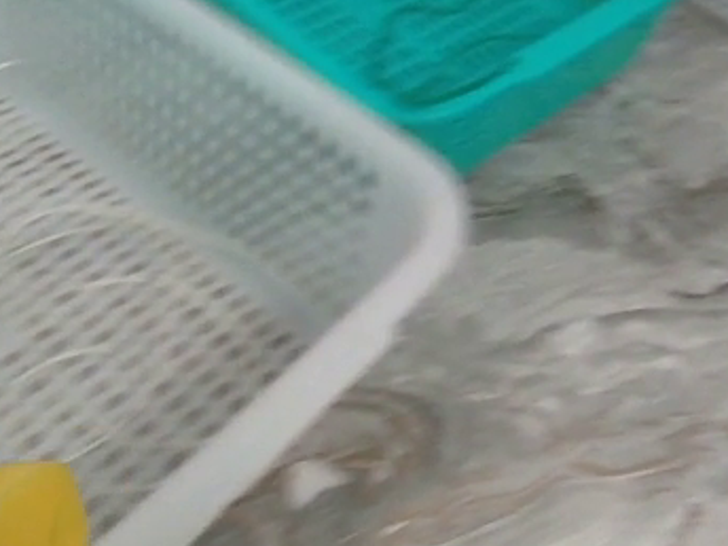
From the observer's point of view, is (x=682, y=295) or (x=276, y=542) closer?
(x=276, y=542)

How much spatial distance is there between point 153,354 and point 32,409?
5.0 cm

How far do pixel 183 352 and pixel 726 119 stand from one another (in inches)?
12.78

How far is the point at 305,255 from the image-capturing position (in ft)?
1.173

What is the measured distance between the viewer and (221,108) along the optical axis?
1.162 ft

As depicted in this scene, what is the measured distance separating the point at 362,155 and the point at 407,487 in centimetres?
13.2

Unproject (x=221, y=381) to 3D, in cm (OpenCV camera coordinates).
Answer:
(-5.8, 4.4, 35.7)

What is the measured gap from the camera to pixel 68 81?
429 mm

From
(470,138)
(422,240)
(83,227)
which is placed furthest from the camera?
(83,227)

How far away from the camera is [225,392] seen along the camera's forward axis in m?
0.354

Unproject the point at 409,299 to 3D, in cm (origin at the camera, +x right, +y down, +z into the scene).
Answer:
(1.5, 0.8, 26.3)

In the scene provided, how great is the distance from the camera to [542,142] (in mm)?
447

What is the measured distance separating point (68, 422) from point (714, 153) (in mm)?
349

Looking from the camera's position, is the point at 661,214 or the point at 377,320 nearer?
the point at 377,320

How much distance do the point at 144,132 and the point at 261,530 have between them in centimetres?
19.1

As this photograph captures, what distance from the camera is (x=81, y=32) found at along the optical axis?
402 mm

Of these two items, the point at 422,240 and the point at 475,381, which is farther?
the point at 475,381

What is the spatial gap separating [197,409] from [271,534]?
59mm

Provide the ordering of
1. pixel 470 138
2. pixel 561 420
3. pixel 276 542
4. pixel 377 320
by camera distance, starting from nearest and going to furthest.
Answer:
pixel 377 320 < pixel 276 542 < pixel 561 420 < pixel 470 138

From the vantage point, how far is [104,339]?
0.369 meters

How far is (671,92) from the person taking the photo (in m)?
0.472

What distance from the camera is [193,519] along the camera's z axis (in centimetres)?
22.4

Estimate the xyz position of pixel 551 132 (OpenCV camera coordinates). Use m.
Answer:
(0.105, -0.078, 0.452)
